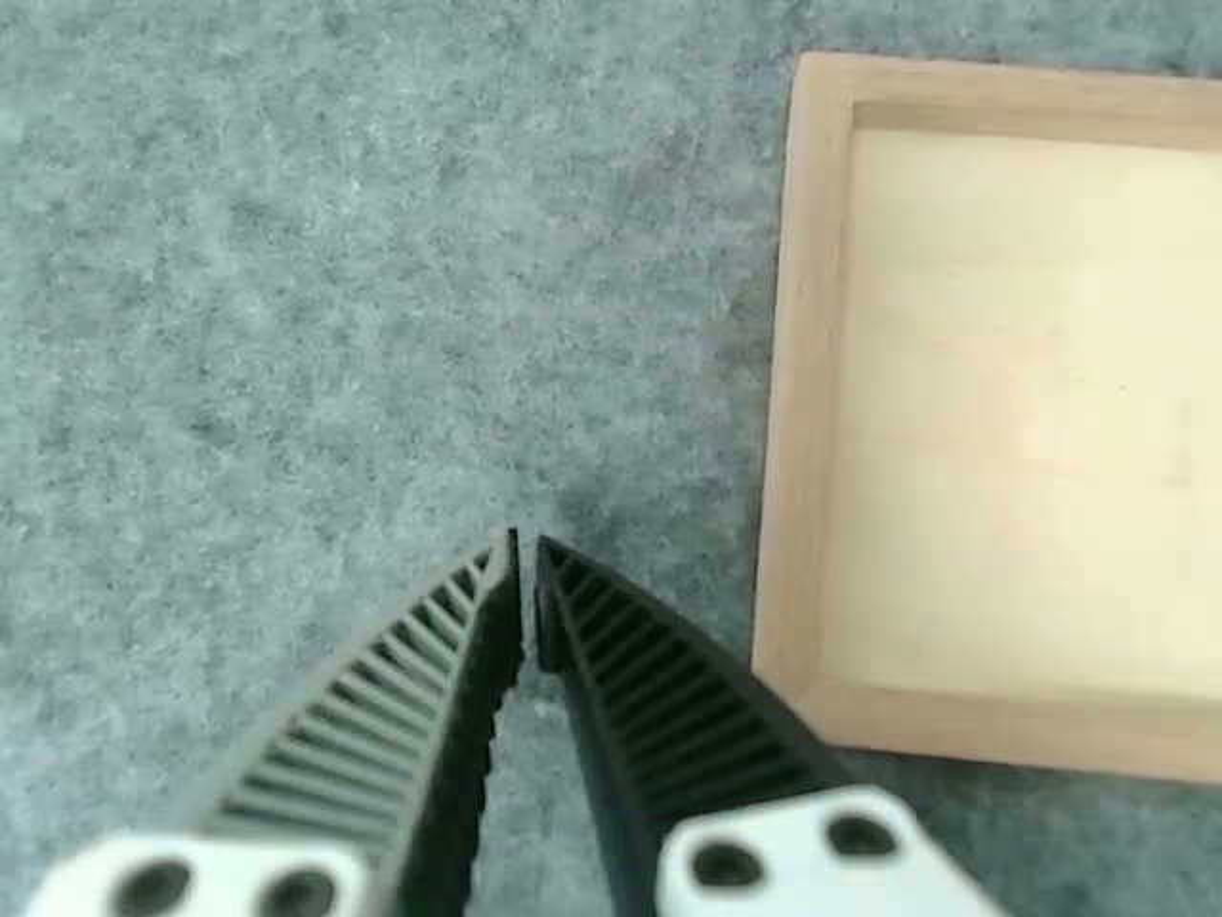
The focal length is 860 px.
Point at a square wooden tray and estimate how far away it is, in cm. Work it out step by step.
Position in the image: (990, 543)
Edges: (984, 757), (1031, 71)
Size in pixels = sqrt((1031 - 984)**2 + (757 - 71)**2) = 688 px
Physical size ~ 12.2 cm
Depth = focal length * physical size / size in pixels = 860 * 12.2 / 688 = 15.2 cm
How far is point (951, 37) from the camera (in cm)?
17.0
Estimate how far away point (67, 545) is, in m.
0.16
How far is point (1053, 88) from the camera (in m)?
0.16
